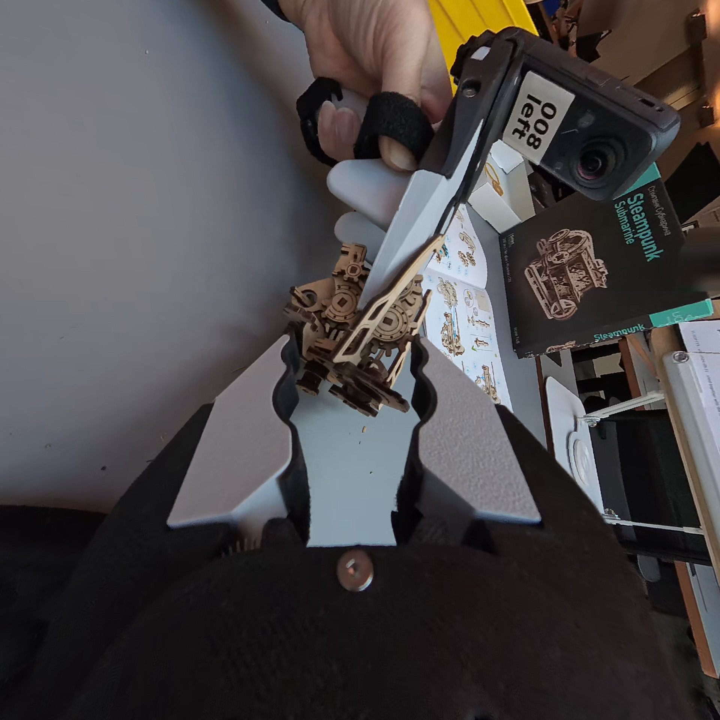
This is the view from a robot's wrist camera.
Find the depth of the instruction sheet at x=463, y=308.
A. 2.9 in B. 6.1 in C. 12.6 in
C

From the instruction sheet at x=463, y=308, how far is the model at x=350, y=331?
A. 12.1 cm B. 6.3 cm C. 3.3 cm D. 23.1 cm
D

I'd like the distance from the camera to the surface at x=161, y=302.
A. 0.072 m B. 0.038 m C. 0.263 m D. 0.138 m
D

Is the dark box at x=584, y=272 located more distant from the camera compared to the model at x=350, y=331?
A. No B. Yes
B

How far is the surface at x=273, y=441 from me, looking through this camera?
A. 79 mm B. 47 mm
A

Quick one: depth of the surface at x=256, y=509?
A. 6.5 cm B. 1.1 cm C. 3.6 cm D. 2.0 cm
A

